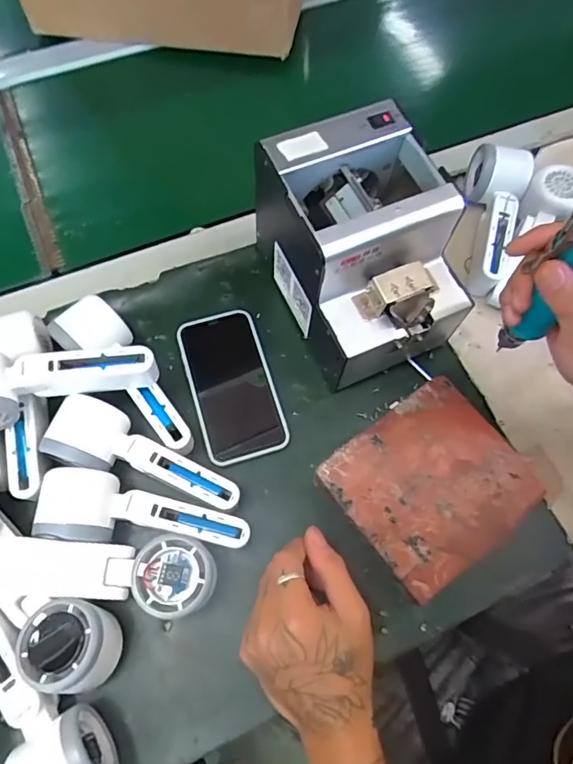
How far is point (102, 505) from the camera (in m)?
0.374
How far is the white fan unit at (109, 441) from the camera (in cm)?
41.7
